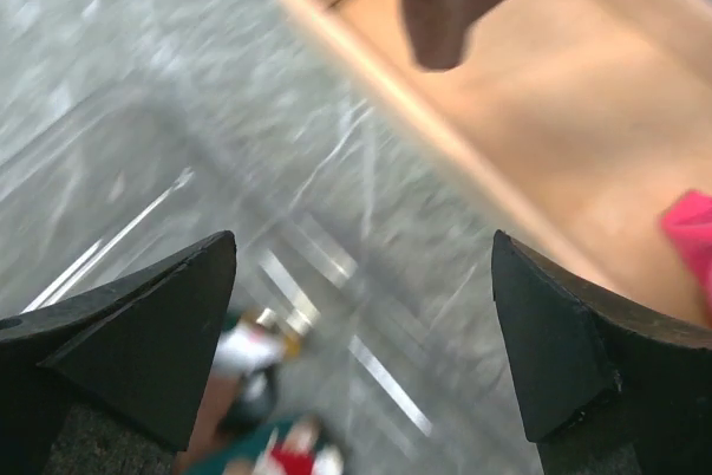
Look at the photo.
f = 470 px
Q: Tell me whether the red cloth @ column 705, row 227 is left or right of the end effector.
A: right
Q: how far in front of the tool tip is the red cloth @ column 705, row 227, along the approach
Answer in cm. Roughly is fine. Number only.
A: 9
